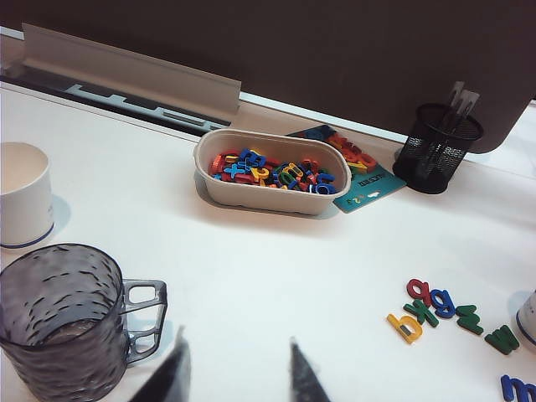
fingertip-to-paper cup located at <23, 206> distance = 30.4 centimeters.
